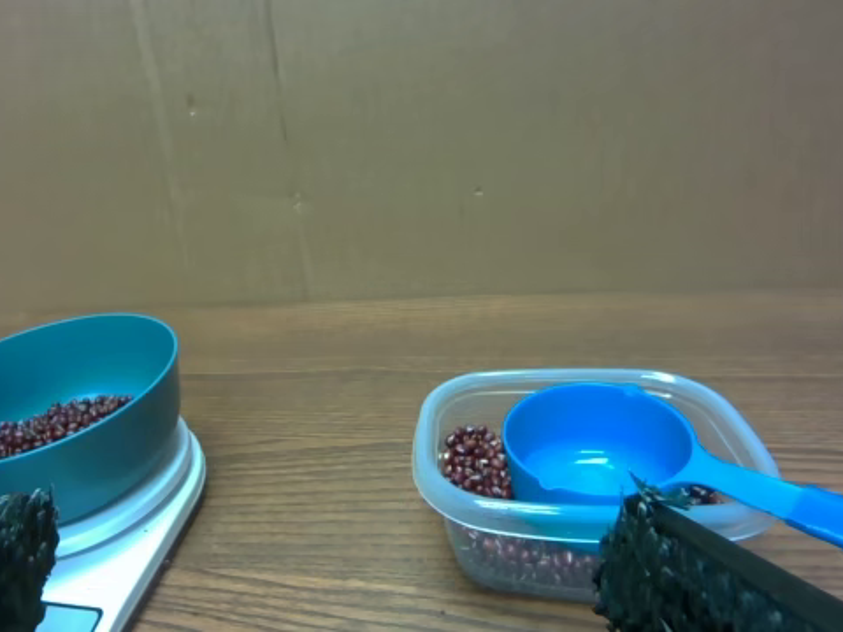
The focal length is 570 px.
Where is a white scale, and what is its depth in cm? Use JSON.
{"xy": [118, 543], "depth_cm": 31.8}
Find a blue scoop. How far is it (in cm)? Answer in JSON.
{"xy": [590, 432], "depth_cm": 31.9}
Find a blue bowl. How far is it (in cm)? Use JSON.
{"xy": [106, 353], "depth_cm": 42.0}
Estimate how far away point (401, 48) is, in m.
0.537
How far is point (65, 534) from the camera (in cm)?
30.9
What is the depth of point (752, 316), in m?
0.512
